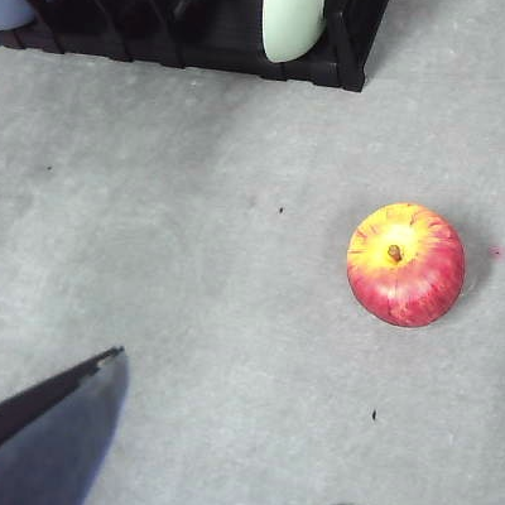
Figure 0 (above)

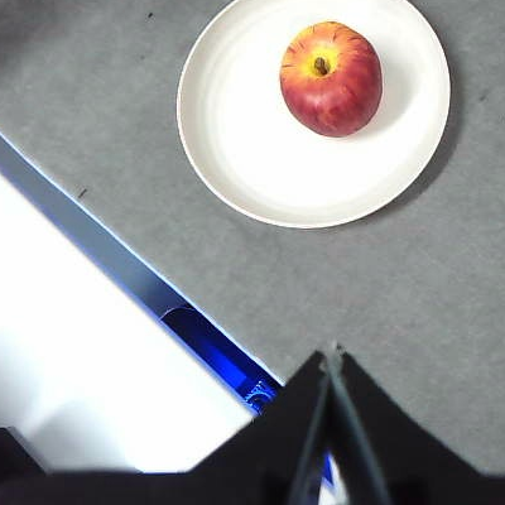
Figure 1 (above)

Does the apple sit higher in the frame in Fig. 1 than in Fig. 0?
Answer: yes
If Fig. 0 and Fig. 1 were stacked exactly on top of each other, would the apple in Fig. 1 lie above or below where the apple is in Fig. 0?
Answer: above
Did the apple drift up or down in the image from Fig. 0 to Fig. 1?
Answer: up
